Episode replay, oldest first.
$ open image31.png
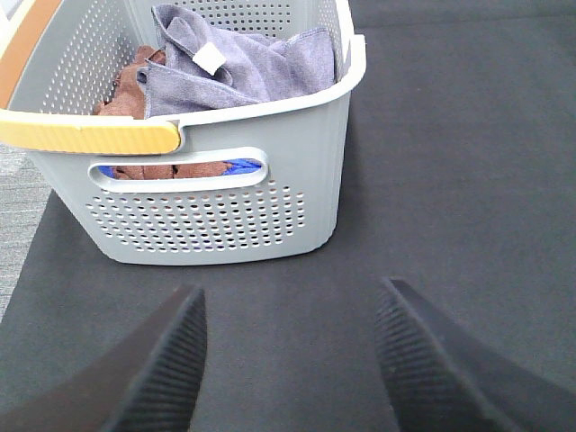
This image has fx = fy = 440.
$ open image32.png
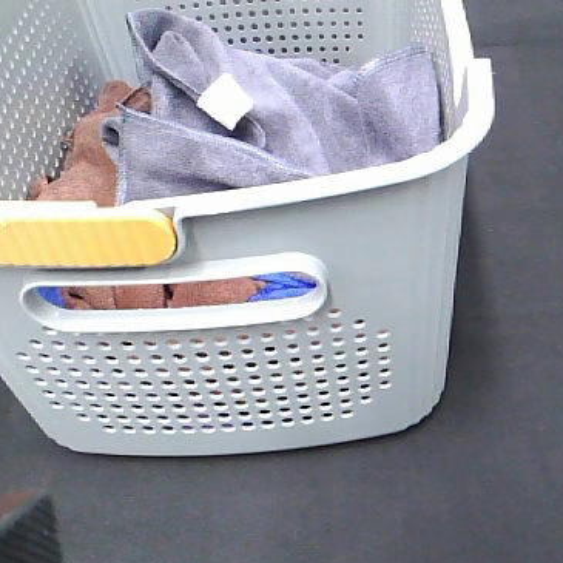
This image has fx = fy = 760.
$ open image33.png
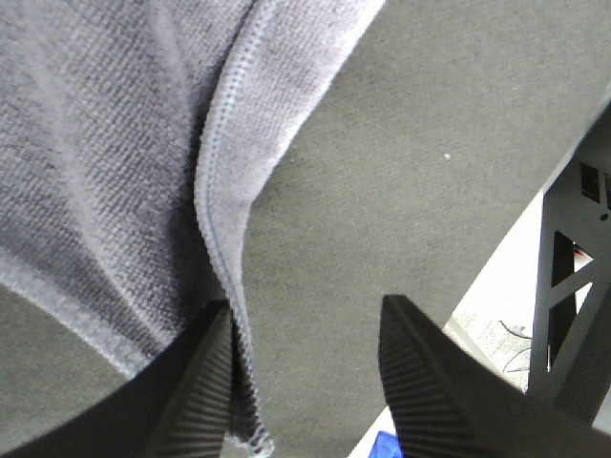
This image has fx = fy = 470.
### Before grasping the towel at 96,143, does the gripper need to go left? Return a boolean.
true

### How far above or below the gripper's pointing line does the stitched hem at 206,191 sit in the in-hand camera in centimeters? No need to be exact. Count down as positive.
-3

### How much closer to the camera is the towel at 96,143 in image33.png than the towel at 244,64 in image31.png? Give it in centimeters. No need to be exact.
36

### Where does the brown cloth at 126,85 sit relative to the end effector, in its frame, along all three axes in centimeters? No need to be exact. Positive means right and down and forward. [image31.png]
[-17, -1, 40]

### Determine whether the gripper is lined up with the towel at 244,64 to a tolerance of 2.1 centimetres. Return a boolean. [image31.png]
false

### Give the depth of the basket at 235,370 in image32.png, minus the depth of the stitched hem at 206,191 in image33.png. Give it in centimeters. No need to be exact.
22

